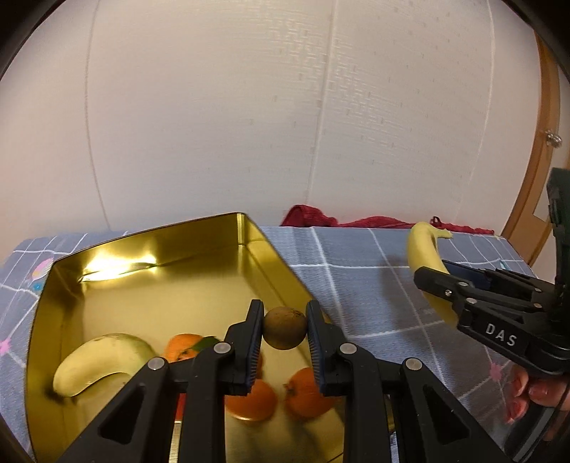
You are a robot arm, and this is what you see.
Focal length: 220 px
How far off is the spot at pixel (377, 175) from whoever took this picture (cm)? 34.1cm
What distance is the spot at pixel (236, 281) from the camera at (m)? 0.242m
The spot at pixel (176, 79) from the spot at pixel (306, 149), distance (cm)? 22.6cm
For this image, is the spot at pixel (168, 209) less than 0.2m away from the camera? nope
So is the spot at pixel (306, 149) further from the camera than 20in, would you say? nope
